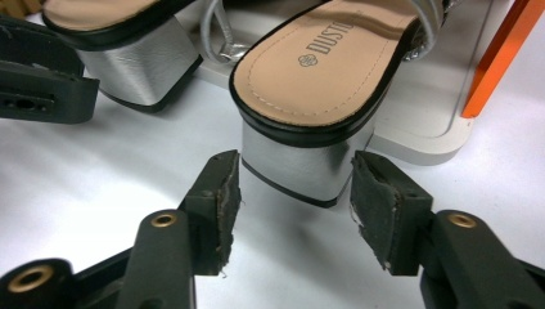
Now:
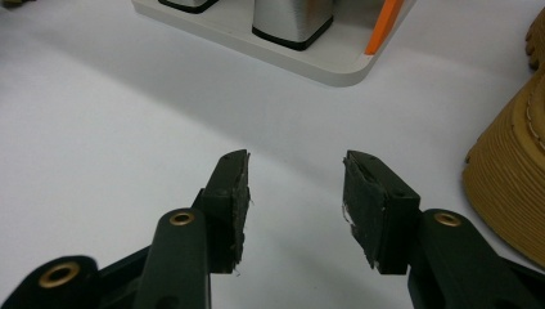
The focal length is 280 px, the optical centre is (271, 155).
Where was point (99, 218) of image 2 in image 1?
out of view
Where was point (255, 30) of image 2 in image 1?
hidden
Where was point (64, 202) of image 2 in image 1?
out of view
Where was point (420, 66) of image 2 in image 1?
[534, 122]
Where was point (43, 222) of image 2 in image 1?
out of view
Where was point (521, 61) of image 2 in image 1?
out of view
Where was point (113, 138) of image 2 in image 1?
hidden
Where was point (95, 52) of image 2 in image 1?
hidden
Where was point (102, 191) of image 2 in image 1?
out of view
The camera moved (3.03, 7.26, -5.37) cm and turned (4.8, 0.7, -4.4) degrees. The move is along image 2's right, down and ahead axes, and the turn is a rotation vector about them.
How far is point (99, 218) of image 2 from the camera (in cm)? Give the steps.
Match in image 1: out of view, so can't triangulate
Depth: about 15.1 cm
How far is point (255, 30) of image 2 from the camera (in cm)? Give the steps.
Match in image 1: hidden, so can't triangulate
Depth: about 22.0 cm
